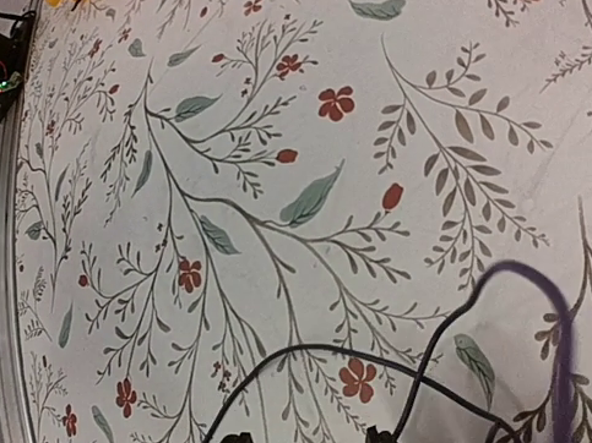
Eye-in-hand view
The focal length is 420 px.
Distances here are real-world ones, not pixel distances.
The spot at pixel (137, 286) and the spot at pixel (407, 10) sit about 0.18 meters from each other.
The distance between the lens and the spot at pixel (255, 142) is 0.18 meters.
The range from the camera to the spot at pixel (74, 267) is 0.23 meters.
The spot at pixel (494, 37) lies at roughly 0.13 meters from the camera.
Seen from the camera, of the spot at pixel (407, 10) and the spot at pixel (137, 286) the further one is the spot at pixel (137, 286).
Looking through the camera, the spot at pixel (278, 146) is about 0.17 meters away.
